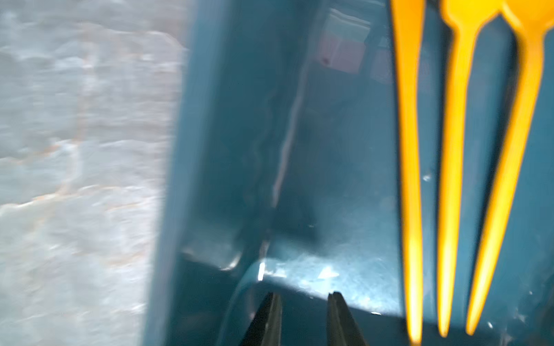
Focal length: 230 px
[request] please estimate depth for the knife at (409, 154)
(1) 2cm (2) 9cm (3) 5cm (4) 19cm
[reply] 2
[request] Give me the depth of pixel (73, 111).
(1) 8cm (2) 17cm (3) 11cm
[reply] 3
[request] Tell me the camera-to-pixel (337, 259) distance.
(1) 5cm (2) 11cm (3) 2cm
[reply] 2
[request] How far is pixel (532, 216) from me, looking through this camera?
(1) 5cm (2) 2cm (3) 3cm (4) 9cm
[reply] 4
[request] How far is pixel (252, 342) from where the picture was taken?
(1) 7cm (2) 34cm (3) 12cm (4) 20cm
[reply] 1
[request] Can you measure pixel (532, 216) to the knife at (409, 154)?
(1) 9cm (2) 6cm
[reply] 2
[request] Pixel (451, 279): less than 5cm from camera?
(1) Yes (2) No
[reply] 2
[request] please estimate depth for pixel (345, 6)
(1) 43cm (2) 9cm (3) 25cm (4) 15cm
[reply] 2
